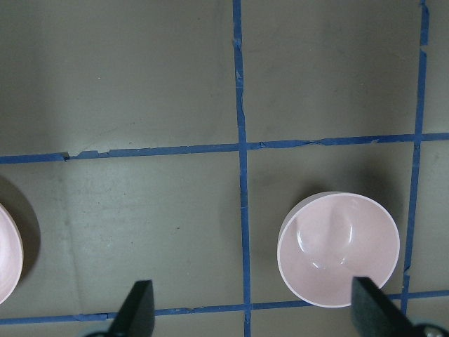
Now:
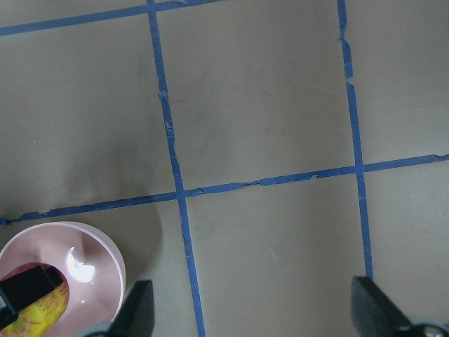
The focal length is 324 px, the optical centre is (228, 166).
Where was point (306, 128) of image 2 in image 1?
[374, 92]
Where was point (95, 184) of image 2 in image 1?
[158, 129]
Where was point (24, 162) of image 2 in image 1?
[87, 99]
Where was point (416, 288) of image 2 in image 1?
out of view
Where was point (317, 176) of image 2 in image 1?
[377, 141]
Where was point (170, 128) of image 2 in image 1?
[240, 78]
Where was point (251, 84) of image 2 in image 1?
[327, 41]
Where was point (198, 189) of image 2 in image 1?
[261, 143]
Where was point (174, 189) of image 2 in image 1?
[236, 141]
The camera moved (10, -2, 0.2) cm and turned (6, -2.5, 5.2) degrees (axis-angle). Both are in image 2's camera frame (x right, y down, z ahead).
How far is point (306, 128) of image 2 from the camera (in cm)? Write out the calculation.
Match in image 1: (374, 92)
Lens distortion: small
Without the rotation = (374, 92) rotated by (-6, 2.5, -5.2) degrees = (382, 112)
Disparity in x = 382 - 306 = 76 px
Pixels from centre = 382 - 228 = 154 px
Depth = (focal length · move right - pixels from centre · move ahead) / disparity = (324 · 10 - 154 · 0.2) / 76 = (3240 - 30.8) / 76 = 3209.2 / 76 = 42.2 cm
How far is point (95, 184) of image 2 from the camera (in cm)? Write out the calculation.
Match in image 1: (158, 129)
Lens distortion: small
Without the rotation = (158, 129) rotated by (-6, 2.5, -5.2) degrees = (172, 169)
Disparity in x = 172 - 95 = 77 px
Pixels from centre = 172 - 228 = -56 px
Depth = (focal length · move right - pixels from centre · move ahead) / disparity = (324 · 10 - (-56) · 0.2) / 77 = (3240 - (-11.2)) / 77 = 3251.2 / 77 = 42.2 cm
